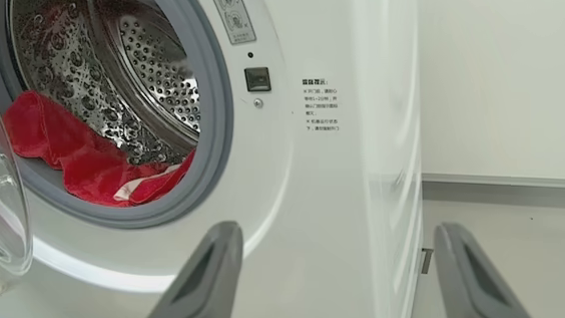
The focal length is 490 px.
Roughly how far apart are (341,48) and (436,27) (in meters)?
0.599

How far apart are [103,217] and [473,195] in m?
0.804

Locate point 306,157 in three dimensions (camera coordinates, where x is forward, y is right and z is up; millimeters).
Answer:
(443, 21, 1)

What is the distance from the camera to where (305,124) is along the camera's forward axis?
433mm

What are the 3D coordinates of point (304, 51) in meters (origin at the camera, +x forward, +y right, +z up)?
(0.413, 0.018, 0.086)

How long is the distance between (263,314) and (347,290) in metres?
0.110

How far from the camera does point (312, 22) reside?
40.4 cm

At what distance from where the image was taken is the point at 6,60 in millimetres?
608

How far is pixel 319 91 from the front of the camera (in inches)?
16.51

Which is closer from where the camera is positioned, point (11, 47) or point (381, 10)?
point (381, 10)

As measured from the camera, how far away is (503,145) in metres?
0.958

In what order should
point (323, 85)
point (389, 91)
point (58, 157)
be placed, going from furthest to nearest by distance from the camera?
point (58, 157), point (389, 91), point (323, 85)

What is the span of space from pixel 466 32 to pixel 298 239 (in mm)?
624

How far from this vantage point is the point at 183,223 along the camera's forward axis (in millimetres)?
542

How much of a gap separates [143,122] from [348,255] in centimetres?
51.1

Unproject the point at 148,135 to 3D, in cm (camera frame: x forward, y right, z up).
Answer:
(83.0, -21.8, 3.6)

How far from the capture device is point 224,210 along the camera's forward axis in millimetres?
513

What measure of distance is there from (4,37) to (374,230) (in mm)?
475

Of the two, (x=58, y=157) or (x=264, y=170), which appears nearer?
(x=264, y=170)

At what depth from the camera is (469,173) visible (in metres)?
1.001

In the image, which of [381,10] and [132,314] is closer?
[381,10]

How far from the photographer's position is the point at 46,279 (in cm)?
62.8

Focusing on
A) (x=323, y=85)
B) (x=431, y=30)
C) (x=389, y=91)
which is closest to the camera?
(x=323, y=85)
